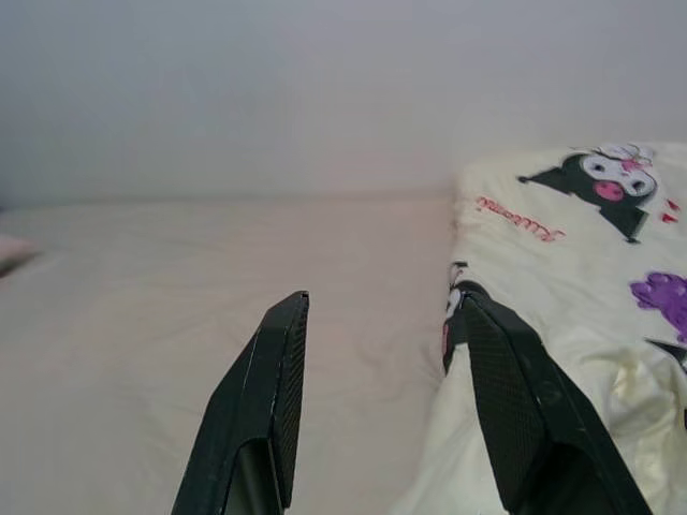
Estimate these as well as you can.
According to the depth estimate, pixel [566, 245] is sixty-three centimetres from the camera.
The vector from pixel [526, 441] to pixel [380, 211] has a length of eighty-two centimetres.
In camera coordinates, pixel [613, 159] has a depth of seventy-four centimetres.
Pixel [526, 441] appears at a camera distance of seven centimetres.
